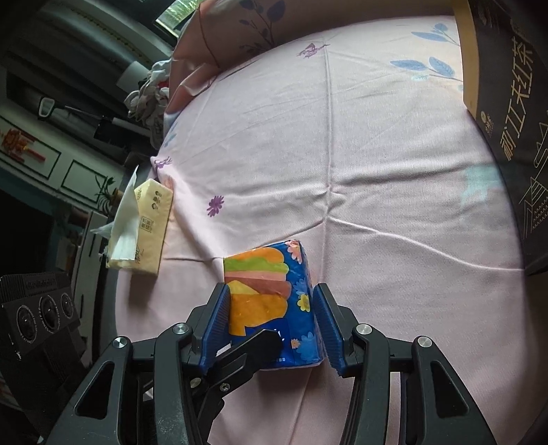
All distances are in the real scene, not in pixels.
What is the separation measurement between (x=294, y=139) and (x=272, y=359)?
182mm

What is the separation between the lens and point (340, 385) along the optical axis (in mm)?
94

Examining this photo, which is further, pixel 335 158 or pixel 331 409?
pixel 335 158

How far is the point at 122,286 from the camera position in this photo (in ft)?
0.938

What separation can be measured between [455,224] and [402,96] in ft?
0.415

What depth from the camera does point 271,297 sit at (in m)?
0.109

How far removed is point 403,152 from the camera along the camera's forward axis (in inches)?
5.16

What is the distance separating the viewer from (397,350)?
63mm

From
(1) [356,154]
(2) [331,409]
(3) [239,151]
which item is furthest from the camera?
(3) [239,151]

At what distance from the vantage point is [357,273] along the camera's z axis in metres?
0.121

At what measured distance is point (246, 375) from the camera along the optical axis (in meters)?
0.078

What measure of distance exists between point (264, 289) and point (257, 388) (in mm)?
80

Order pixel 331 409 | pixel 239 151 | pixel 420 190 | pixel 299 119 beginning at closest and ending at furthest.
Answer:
pixel 331 409, pixel 420 190, pixel 299 119, pixel 239 151

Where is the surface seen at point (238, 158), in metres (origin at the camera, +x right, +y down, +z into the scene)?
(-0.040, -0.072, 0.233)

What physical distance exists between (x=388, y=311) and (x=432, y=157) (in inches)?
4.28

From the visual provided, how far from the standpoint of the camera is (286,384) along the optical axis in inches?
4.32

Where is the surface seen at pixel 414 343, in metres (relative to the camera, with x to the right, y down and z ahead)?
(0.056, 0.046, 0.061)

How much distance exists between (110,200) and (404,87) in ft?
7.596

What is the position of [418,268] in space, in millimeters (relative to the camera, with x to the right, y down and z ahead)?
(83, 25, 101)

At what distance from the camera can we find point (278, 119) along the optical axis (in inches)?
8.76

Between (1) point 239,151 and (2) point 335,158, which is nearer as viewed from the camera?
(2) point 335,158

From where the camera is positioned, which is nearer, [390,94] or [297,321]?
[297,321]

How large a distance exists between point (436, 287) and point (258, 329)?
10.0 cm
